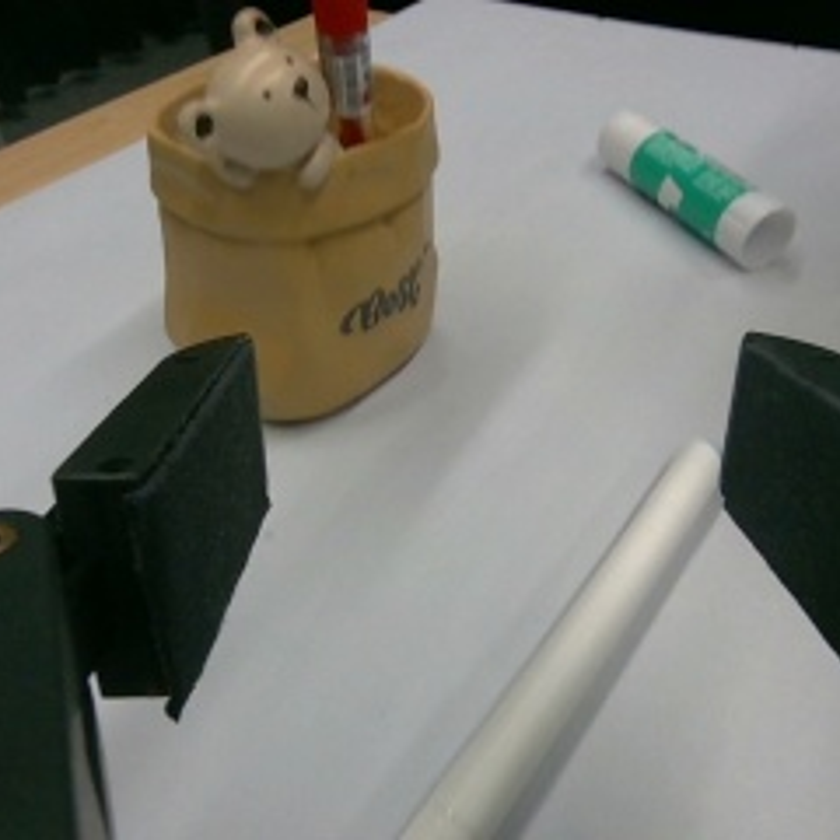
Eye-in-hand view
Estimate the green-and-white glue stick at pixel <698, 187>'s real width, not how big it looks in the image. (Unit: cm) Close to 2.4 cm.
